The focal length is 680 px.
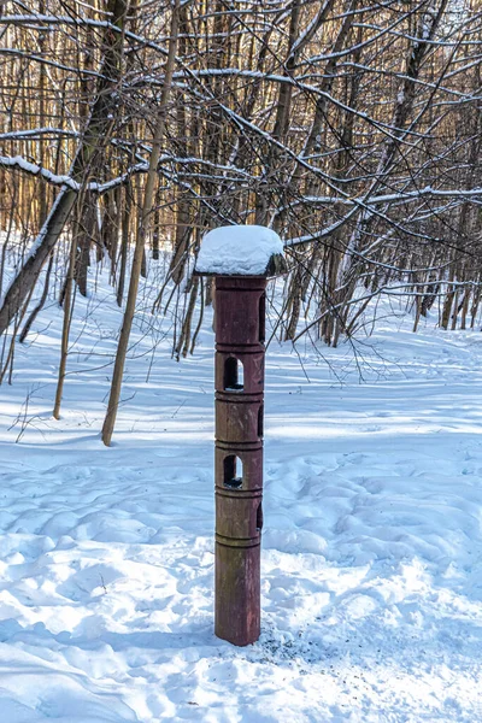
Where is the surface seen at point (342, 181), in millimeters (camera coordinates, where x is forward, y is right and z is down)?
(5086, 760, -1345)

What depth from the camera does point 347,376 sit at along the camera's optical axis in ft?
31.2

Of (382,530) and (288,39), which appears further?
(288,39)

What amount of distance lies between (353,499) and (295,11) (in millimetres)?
5278

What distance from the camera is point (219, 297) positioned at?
2.56 metres

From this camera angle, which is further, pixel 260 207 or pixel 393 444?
pixel 260 207

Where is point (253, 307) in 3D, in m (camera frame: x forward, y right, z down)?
(2.54, 0.05, -0.20)

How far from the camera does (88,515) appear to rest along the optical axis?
3836mm

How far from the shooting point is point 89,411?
257 inches

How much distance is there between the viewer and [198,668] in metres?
2.43

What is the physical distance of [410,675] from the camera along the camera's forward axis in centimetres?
247

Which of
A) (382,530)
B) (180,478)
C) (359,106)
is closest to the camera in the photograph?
(382,530)

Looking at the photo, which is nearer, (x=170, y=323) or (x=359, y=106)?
(x=359, y=106)

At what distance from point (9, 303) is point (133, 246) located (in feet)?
68.3

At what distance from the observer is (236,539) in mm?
2637

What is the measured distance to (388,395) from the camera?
7930mm

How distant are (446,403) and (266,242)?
526cm

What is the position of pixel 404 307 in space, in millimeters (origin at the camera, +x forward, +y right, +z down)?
(26547, 6363, -2090)

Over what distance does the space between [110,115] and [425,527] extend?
4322 mm

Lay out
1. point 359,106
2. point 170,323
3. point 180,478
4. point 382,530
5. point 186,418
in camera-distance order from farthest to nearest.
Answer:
1. point 170,323
2. point 359,106
3. point 186,418
4. point 180,478
5. point 382,530

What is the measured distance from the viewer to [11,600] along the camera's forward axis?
2.81 metres

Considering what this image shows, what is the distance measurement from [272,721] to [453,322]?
2102cm

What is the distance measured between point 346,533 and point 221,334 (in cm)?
167
